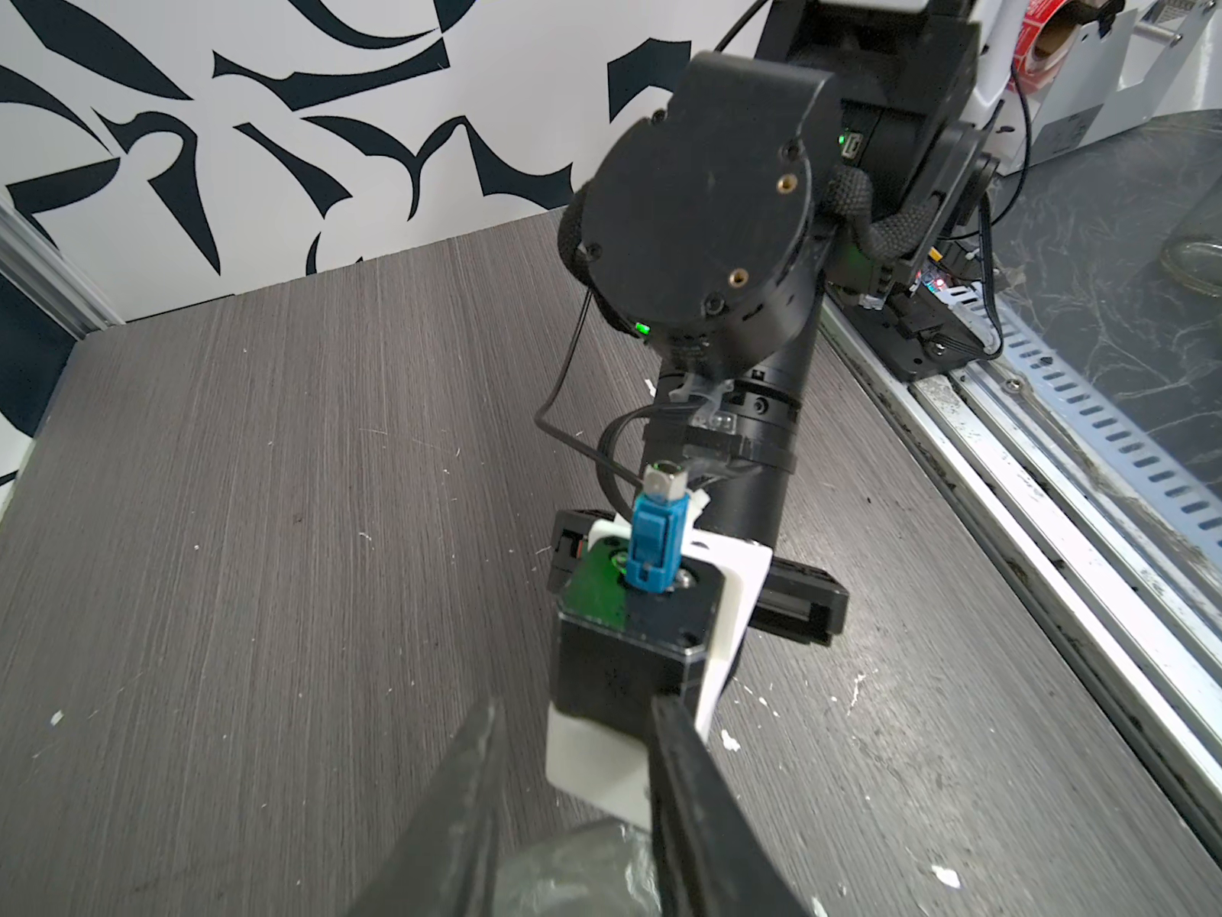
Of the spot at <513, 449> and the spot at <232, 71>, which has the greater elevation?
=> spot at <232, 71>
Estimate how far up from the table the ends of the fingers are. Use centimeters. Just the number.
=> 21.5
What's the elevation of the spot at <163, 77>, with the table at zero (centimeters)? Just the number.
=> 17.5
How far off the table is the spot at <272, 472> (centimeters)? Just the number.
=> 0.0
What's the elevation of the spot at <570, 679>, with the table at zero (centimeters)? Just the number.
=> 21.1
